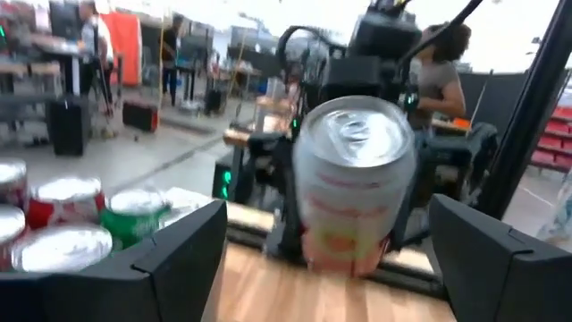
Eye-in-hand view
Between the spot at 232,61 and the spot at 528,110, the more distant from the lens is the spot at 232,61.
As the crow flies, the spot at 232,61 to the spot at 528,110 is 215 inches.
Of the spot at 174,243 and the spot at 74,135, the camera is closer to the spot at 174,243.
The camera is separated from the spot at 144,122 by 167 inches.
